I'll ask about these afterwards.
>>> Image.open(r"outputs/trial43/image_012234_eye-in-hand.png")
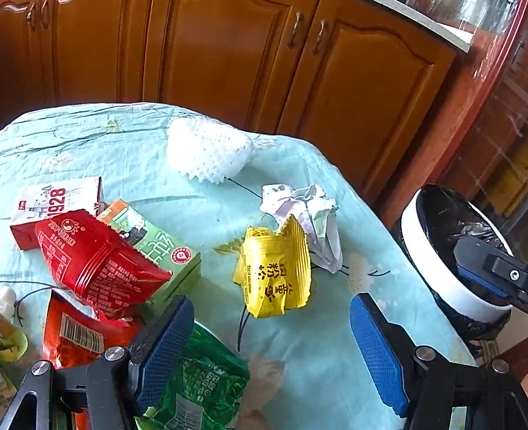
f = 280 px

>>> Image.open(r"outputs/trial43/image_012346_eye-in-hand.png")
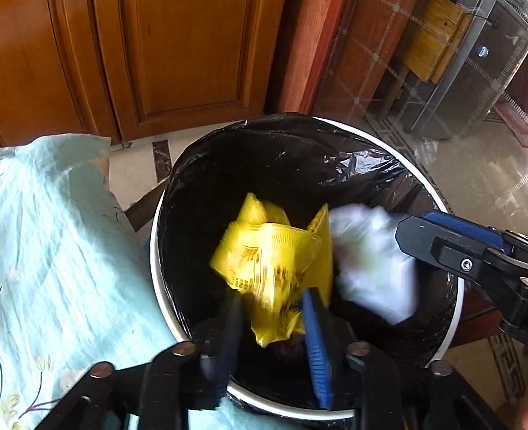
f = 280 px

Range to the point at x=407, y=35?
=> 753mm
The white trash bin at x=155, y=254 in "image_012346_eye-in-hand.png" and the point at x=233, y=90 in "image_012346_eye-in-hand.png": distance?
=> 730mm
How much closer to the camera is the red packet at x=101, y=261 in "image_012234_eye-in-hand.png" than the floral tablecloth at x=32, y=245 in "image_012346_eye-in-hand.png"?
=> 27mm
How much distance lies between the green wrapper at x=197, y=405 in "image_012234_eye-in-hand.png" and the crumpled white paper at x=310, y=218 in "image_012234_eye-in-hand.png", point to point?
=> 147mm
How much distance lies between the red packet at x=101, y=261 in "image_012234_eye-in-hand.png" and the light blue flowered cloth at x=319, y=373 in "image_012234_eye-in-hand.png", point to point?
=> 154mm
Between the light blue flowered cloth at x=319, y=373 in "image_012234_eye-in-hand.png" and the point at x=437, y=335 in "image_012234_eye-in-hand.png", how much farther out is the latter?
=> 38mm
